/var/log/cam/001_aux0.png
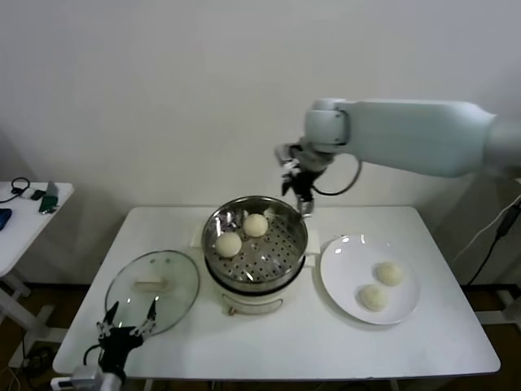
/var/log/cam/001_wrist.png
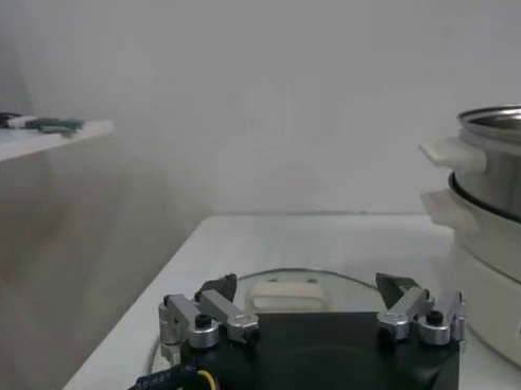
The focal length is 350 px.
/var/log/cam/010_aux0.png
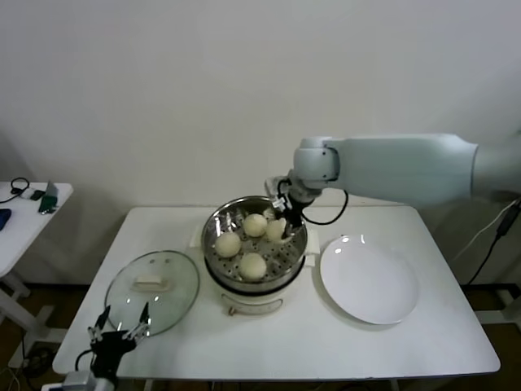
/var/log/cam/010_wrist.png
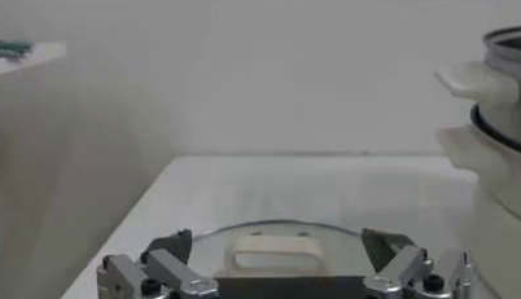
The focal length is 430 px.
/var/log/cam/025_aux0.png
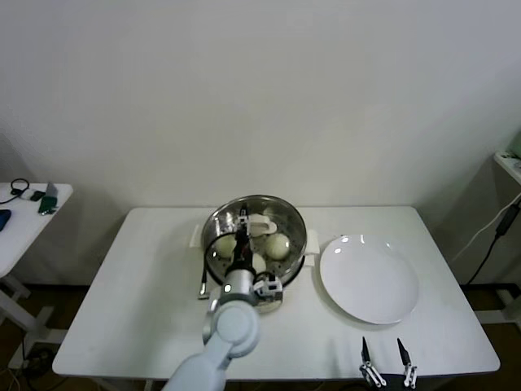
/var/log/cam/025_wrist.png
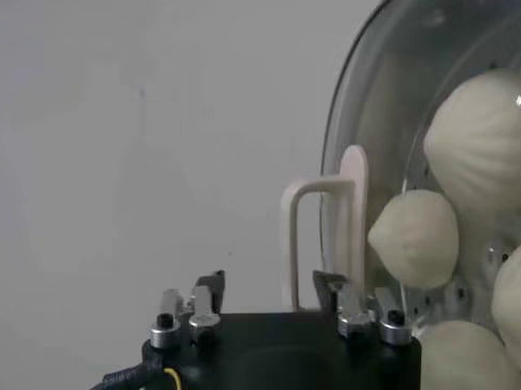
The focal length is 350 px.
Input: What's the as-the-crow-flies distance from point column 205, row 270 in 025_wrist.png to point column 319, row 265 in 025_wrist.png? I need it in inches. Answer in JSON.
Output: {"result_in": 6.6}
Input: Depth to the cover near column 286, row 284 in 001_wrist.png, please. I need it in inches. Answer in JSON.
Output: {"result_in": 13.8}
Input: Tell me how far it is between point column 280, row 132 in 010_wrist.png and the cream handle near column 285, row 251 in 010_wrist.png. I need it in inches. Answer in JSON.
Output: {"result_in": 14.6}
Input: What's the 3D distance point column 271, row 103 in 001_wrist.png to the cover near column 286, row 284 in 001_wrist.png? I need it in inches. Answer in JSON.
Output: {"result_in": 15.4}
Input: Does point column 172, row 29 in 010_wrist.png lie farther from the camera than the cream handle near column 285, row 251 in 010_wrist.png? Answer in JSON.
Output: {"result": true}
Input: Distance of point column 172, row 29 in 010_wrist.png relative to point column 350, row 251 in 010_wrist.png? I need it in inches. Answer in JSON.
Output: {"result_in": 17.0}
